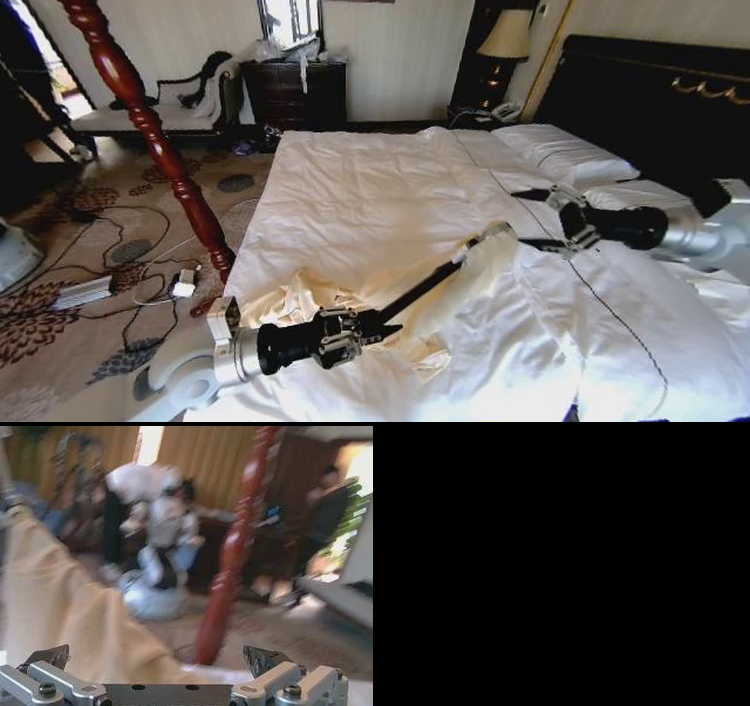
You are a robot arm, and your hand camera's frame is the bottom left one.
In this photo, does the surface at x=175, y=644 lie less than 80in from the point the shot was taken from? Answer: No.
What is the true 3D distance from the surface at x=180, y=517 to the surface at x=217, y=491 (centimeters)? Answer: Approximately 266.1cm.
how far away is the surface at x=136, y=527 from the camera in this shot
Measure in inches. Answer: Roughly 112.1in from the viewpoint.
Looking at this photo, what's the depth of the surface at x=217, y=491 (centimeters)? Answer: Close to 559.5cm.
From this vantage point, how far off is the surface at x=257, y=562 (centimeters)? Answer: Roughly 403.7cm.
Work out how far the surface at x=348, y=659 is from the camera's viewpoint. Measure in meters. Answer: Somewhere near 3.269m.
